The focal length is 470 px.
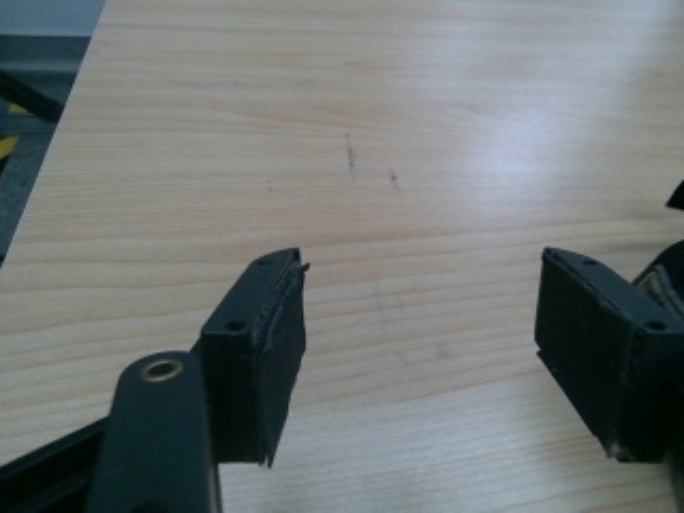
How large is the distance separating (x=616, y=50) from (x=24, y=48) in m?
1.351

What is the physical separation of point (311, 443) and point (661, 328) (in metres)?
0.115

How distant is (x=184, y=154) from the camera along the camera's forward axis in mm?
239

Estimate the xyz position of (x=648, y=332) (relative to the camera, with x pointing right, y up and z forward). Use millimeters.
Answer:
(47, -12, 68)

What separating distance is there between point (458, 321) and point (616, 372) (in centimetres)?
11.4

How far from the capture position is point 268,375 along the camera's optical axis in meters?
0.076

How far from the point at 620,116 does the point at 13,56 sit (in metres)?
1.405

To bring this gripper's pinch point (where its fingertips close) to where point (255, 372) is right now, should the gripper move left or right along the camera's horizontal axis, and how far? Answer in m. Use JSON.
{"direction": "left", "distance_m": 0.030}

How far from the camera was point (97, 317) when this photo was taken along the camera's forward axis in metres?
0.178

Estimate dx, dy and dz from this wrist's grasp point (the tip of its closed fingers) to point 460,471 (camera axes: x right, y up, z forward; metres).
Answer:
(0.022, -0.063, 0.037)

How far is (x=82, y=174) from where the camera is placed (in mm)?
226

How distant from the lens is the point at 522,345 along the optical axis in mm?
182

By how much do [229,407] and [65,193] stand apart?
18.7cm

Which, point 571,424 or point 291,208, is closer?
point 571,424

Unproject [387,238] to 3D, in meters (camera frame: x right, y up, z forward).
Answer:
(0.022, 0.008, 0.214)

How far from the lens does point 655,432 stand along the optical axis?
0.072m

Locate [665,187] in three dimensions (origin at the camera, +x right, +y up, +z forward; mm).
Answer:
(189, 41, 256)

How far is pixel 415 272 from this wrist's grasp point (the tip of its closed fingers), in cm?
9.1

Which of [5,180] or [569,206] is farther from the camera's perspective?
[5,180]

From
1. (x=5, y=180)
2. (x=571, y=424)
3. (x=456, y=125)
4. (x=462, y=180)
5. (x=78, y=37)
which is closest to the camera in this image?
(x=571, y=424)

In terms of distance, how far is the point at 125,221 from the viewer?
209 mm

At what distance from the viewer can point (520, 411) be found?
164 millimetres

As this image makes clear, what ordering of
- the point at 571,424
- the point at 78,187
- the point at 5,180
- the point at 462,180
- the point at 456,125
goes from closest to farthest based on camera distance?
the point at 571,424 → the point at 78,187 → the point at 462,180 → the point at 456,125 → the point at 5,180

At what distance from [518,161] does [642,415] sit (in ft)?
0.690

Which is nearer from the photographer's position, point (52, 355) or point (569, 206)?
point (52, 355)

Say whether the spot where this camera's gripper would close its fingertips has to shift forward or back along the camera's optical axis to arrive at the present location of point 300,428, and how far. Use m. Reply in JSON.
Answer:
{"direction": "forward", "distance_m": 0.043}

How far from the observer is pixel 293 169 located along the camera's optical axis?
9.40 inches
